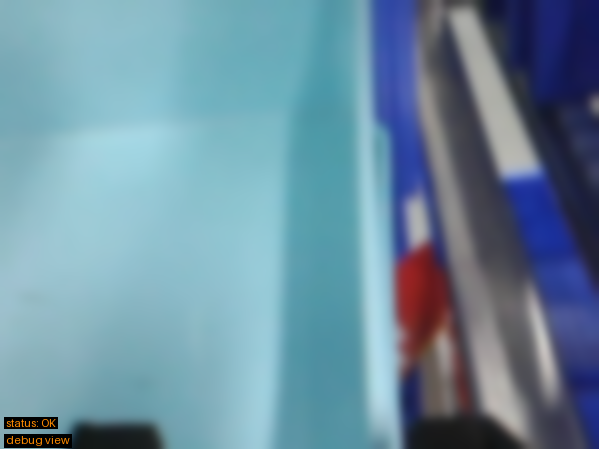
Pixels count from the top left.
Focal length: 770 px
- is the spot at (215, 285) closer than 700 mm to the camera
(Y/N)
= Y
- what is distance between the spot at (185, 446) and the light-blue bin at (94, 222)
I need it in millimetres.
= 97
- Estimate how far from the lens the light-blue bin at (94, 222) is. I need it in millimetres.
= 300
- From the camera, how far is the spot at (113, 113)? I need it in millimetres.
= 314
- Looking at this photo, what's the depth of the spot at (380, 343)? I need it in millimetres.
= 166
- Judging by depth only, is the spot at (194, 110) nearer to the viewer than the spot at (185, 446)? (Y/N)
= N
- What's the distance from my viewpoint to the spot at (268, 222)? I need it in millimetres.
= 292
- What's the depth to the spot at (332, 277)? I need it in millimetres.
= 281
